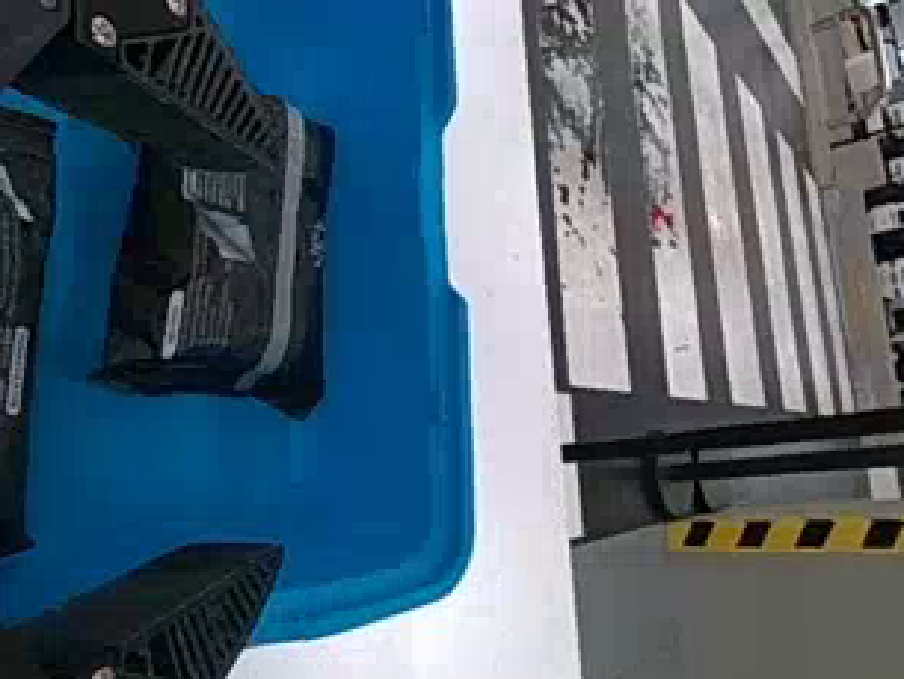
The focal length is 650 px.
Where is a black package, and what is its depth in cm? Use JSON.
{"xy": [217, 309], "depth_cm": 22.2}
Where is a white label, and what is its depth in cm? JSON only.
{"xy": [176, 295], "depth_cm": 21.3}
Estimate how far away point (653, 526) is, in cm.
217.8
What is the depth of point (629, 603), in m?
1.966
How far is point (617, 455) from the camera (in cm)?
159.1
